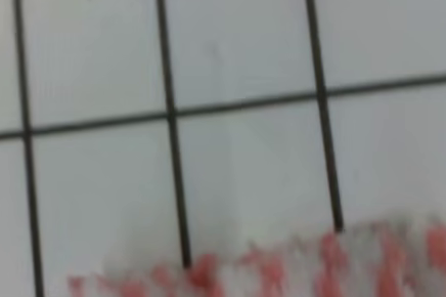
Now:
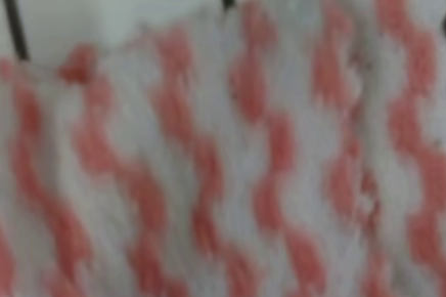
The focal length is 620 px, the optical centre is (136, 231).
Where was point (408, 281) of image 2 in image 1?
out of view
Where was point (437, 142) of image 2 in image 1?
out of view
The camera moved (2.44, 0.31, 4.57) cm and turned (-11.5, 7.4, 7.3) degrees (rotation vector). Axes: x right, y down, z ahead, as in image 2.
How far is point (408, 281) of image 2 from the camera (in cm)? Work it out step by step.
Match in image 1: out of view, so can't triangulate
Depth ≈ 12.9 cm
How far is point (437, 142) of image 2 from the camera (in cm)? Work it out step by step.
Match in image 1: out of view, so can't triangulate
Depth ≈ 12.8 cm
